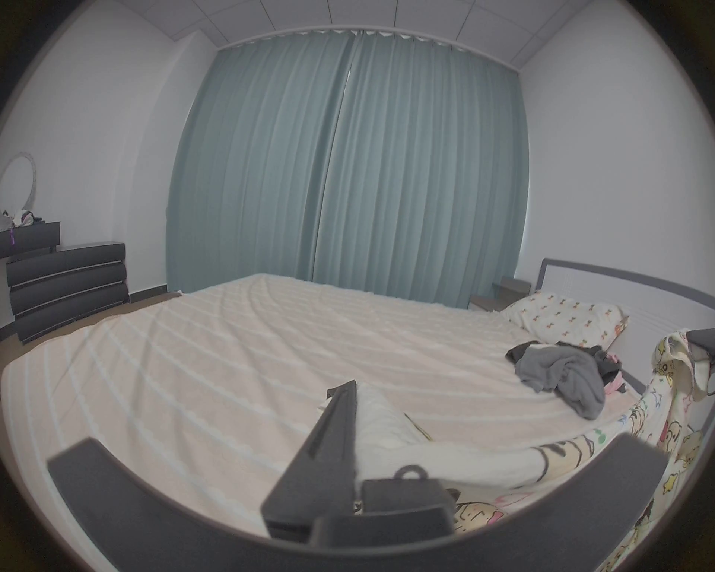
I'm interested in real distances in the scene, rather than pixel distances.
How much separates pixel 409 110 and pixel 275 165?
1146mm

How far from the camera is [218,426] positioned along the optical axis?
0.696 feet

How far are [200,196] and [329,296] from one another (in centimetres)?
158.2

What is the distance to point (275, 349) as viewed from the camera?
45.0 cm

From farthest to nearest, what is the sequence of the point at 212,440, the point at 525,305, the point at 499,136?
1. the point at 499,136
2. the point at 525,305
3. the point at 212,440

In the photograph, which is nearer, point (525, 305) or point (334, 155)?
point (525, 305)

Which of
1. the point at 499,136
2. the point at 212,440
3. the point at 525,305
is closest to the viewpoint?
the point at 212,440

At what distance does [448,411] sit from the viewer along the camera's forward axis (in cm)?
31.8

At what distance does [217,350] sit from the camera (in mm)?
390

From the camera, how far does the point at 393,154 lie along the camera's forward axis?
124.8cm

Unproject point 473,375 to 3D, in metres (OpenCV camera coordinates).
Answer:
(0.311, 0.241, 0.435)

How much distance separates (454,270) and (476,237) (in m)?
0.34

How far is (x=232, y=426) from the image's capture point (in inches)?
8.72

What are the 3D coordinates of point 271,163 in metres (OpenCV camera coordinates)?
(-0.662, -0.951, 1.283)

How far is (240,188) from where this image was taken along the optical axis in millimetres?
1334

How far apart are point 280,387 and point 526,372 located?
25.97 inches

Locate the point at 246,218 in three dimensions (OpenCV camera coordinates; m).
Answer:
(-0.877, -0.534, 1.379)

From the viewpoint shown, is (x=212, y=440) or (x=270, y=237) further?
(x=270, y=237)

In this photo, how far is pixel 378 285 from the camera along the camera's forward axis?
56.73 inches

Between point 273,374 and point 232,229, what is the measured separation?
1.49 meters

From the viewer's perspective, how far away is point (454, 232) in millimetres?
1346

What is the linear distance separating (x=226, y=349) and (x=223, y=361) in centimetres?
4.9

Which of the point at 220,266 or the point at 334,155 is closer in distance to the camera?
the point at 334,155
